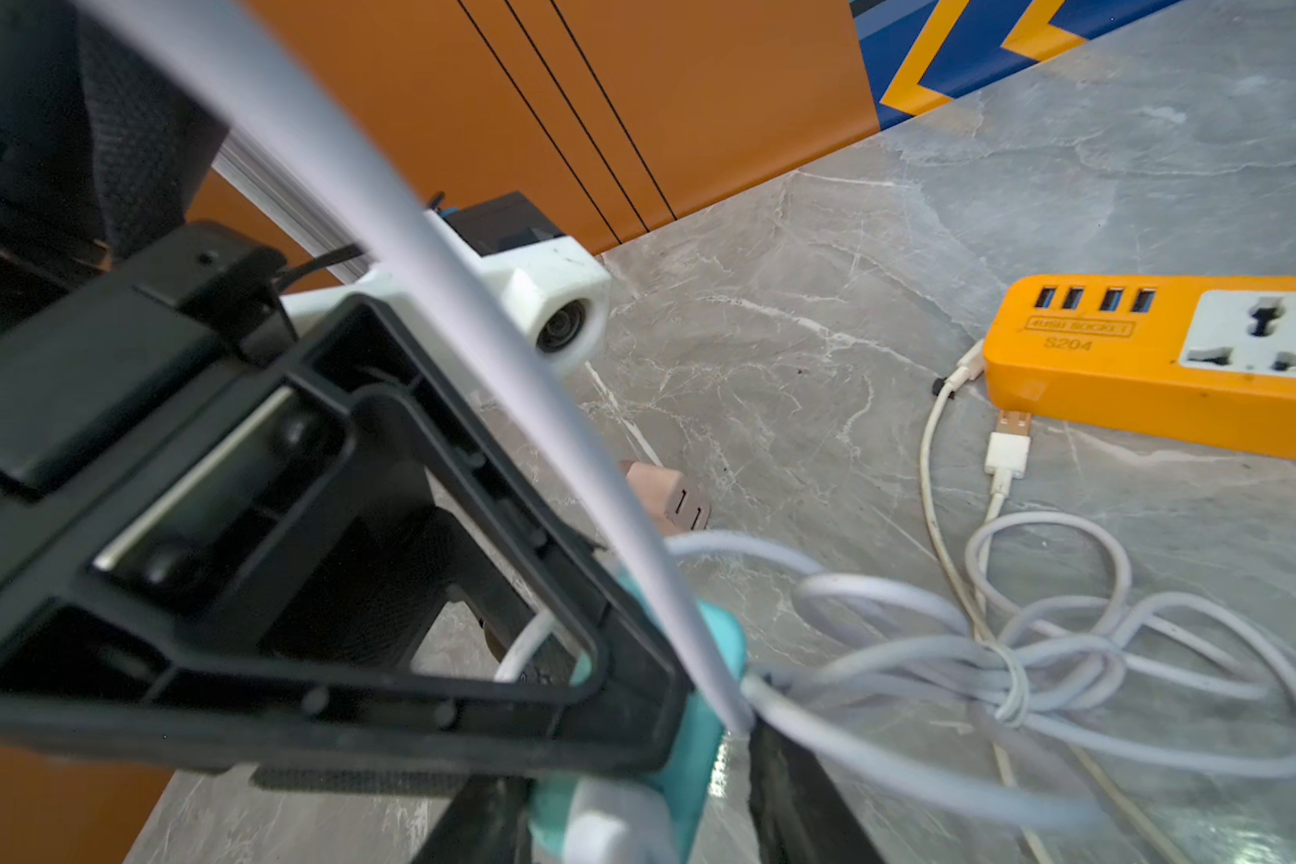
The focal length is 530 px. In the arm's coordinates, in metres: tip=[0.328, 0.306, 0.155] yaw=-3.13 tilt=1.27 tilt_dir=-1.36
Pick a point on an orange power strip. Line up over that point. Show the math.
Orange power strip: pixel (1245, 365)
Going straight down, the gripper lands at: (651, 730)
Error right in the image ≈ 0.159 m
Error up in the image ≈ 0.107 m
Image right, in the arm's axes = (cos(yaw), sin(yaw)) = (cos(-3.13), sin(-3.13)) = (-1.000, -0.012)
Image up, in the arm's axes = (-sin(yaw), cos(yaw)) = (0.012, -1.000)
Move = error right · image right + error up · image up = 0.159 · (-1.000, -0.012) + 0.107 · (0.012, -1.000) = (-0.158, -0.109) m
Target = tip + move = (0.328, 0.306) + (-0.158, -0.109) = (0.170, 0.197) m
Length of the move = √((-0.158)² + (-0.109)²) = 0.192 m
Lined up before the move (within 0.02 m)? 0.192 ≥ 0.02, so no
